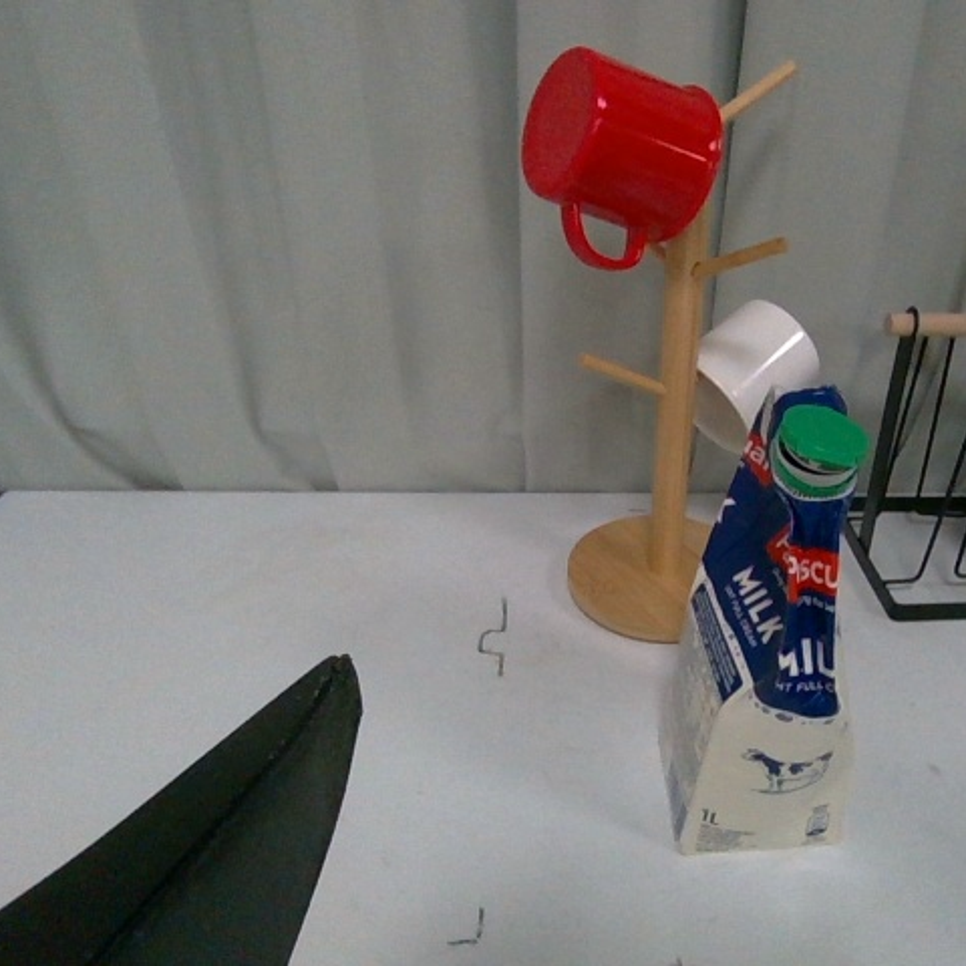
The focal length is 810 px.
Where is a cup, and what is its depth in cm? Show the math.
Location: (620, 149)
Endpoints: (581, 257), (646, 73)
Size in pixels = sqrt((646 - 581)^2 + (257 - 73)^2) = 195 px
Actual size ≈ 8.3 cm
Distance from the camera = focal length * actual size / size in pixels = 810 * 8.3 / 195 = 34.5 cm
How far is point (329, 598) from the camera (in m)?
0.516
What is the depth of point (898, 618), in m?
0.506
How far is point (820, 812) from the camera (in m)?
0.348
